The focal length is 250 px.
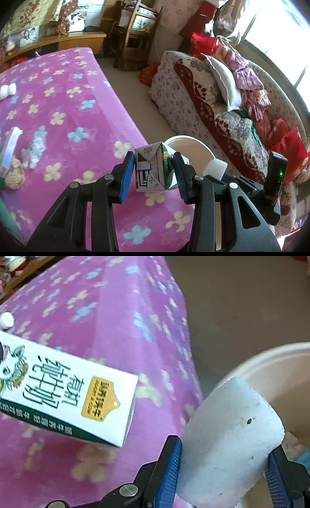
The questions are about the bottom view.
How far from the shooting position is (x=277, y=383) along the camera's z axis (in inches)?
12.12

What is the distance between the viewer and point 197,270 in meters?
1.199

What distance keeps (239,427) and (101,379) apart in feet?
0.314

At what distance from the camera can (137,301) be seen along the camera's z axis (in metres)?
0.330

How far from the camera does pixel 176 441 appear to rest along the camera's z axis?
0.113m

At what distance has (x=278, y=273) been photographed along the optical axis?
0.930m

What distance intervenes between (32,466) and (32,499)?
3.6 centimetres

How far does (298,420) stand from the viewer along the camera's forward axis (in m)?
0.375

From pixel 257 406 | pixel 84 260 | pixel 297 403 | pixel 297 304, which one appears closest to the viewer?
pixel 257 406

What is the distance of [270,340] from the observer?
747 millimetres

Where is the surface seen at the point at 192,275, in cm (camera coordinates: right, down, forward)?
(16.9, -54.4, 118.3)

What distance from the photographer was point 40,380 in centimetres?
14.9

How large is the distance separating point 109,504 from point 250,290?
1.042 meters

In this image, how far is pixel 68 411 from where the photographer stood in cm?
14.6

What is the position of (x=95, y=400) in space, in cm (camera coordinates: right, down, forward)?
(-3.7, 1.1, 15.1)

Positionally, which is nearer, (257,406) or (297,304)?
(257,406)

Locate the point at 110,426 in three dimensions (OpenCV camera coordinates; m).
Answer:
(-0.028, 0.026, 0.148)

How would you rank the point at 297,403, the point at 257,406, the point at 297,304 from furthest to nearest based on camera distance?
the point at 297,304, the point at 297,403, the point at 257,406

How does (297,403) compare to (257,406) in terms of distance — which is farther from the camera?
(297,403)

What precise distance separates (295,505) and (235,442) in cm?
3.5

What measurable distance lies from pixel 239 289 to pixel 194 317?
0.776 ft

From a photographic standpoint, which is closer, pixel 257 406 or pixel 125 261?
pixel 257 406

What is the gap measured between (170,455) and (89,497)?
0.115 m
